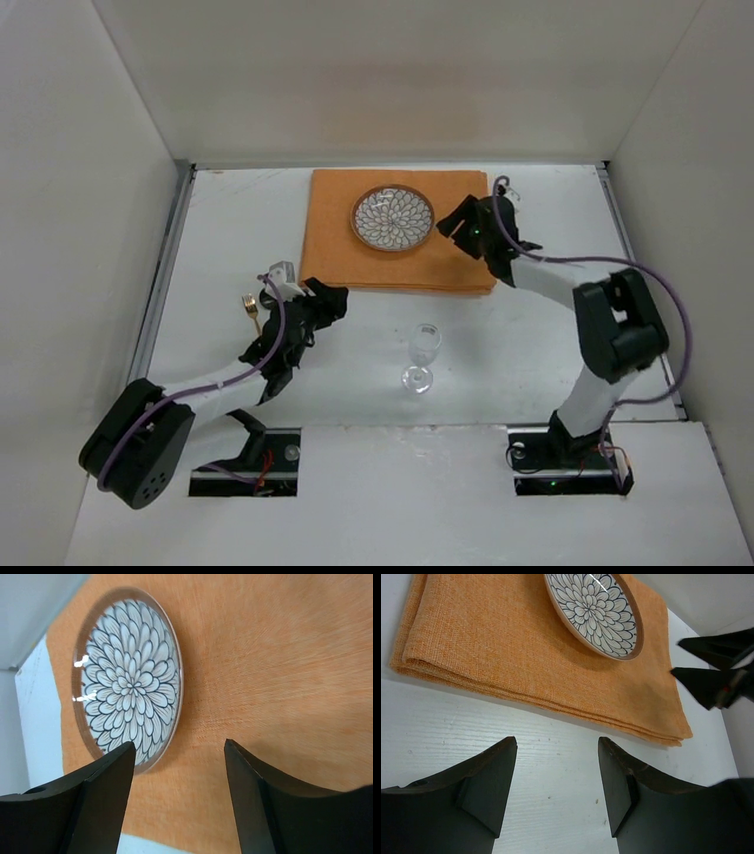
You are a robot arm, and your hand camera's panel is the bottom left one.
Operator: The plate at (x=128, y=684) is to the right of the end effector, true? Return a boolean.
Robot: False
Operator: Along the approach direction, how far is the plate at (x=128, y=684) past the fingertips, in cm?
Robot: ~12.9 cm.
